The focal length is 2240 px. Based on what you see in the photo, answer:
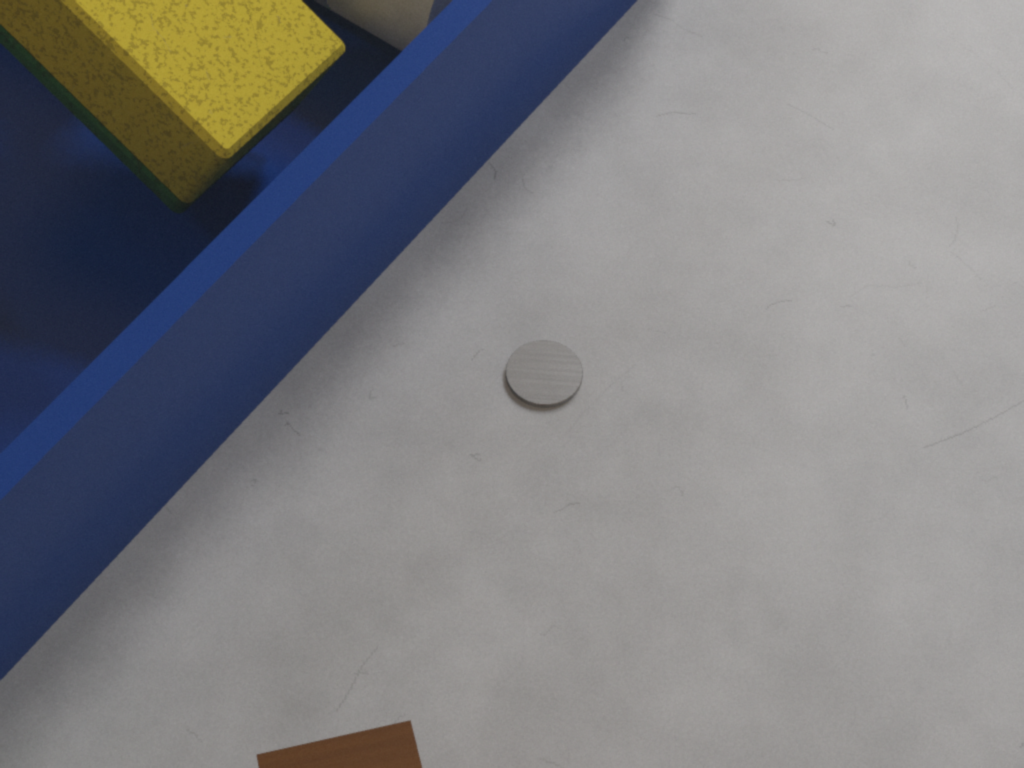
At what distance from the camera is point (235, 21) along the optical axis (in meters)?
0.654

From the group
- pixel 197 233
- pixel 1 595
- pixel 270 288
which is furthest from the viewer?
pixel 197 233

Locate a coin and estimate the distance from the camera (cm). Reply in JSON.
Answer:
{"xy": [544, 373], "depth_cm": 67.1}

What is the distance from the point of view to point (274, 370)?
66.1 cm

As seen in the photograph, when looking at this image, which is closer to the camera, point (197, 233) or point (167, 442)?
point (167, 442)

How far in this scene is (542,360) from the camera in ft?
2.210

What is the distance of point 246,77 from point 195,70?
0.016 metres

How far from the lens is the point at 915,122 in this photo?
2.393 ft

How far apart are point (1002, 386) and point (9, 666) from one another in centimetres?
30.2

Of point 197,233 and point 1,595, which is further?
point 197,233

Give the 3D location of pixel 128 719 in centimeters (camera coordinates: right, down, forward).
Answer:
(-10.4, 9.1, 61.0)

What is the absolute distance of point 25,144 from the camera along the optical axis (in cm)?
71.1

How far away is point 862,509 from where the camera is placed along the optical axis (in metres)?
0.651

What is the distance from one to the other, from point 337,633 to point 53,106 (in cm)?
20.9

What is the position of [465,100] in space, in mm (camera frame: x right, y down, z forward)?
(-14, -85, 675)

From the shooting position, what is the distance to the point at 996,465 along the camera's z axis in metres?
0.660

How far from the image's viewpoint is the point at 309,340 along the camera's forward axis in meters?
0.672

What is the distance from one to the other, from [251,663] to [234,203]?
15.7cm
